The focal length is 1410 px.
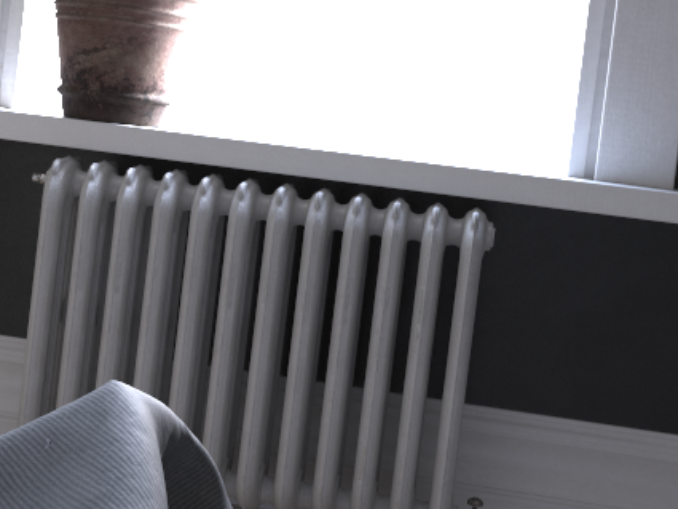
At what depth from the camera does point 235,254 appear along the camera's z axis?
316 cm

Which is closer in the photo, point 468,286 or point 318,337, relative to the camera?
point 468,286

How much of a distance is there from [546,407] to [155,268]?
1.03 m

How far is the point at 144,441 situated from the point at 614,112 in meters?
2.58

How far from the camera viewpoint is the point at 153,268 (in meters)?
3.18

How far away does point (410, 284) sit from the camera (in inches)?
138

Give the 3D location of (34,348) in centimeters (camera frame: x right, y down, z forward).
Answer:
(-70, 21, 323)

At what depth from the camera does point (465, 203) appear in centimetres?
348

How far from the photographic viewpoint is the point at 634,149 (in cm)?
328

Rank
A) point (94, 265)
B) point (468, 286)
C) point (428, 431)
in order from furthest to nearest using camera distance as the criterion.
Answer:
point (428, 431) > point (94, 265) > point (468, 286)

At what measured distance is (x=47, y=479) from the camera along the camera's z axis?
31.6 inches

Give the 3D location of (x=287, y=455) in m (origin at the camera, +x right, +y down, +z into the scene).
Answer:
(-0.11, 0.44, 3.18)

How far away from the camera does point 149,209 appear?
132 inches

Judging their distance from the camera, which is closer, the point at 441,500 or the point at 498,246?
the point at 441,500

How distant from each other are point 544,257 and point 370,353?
1.88 ft

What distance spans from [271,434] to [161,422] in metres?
2.47

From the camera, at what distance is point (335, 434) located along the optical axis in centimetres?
318

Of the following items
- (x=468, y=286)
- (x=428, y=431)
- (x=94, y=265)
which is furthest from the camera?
(x=428, y=431)

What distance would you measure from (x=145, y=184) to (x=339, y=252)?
21.4 inches

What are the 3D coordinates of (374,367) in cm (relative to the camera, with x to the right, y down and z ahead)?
(8, 25, 315)

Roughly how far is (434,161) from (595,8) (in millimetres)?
523

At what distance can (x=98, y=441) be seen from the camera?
84 cm
